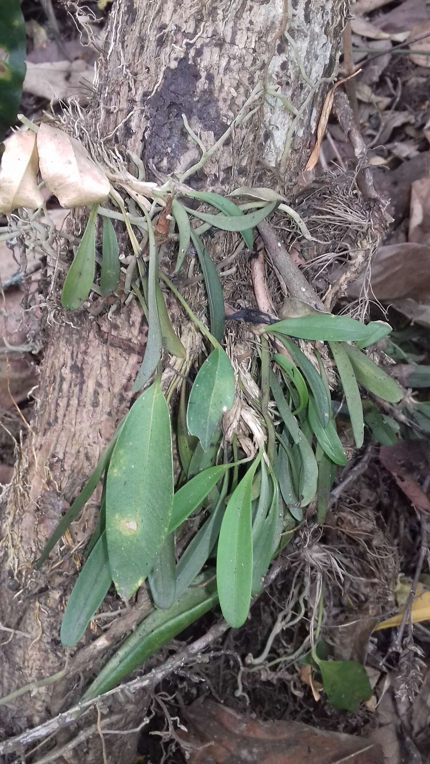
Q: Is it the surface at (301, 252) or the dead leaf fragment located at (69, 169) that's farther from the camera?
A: the surface at (301, 252)
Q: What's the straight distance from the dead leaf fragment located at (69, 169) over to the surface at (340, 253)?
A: around 17.9 cm
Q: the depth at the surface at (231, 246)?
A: around 35.1 cm
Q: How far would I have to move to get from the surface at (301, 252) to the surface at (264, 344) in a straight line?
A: around 7.3 cm
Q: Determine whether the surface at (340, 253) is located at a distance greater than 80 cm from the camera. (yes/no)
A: no
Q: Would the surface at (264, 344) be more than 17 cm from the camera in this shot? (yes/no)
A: yes
